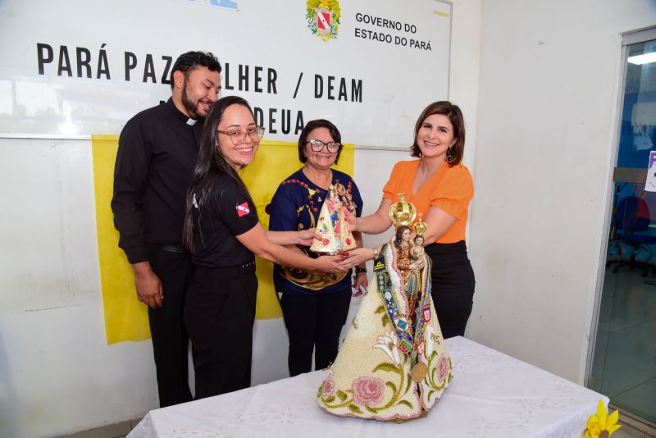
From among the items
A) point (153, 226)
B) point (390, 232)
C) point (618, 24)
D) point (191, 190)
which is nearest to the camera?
point (191, 190)

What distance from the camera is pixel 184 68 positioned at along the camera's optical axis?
1.92 meters

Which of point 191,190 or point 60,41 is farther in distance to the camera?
point 60,41

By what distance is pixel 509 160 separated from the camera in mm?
2975

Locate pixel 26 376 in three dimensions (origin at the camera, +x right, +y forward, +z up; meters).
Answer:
(-1.44, 2.04, -0.75)

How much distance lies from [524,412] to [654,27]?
7.04 feet

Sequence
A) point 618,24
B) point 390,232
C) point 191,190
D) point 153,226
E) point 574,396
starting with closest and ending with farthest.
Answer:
point 574,396 < point 191,190 < point 153,226 < point 618,24 < point 390,232

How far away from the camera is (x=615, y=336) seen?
2.55 m

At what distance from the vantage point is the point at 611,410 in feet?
8.09

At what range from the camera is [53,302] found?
206cm

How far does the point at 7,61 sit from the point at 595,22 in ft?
9.87

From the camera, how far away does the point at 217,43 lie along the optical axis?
2244 millimetres

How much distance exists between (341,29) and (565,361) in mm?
2504

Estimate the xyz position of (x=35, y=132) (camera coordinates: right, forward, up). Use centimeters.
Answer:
(-133, 193, 39)

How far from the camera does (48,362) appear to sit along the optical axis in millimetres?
2072

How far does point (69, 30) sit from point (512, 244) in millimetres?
2893

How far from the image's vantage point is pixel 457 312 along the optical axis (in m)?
1.83

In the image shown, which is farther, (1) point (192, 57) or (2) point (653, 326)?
(2) point (653, 326)

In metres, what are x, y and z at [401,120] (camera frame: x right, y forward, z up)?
(0.50, 2.90, 0.67)

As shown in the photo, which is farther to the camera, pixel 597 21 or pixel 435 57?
pixel 435 57

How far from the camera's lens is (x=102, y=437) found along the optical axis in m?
2.22

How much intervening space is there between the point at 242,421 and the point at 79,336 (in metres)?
1.42

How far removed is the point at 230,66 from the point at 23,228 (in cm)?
128
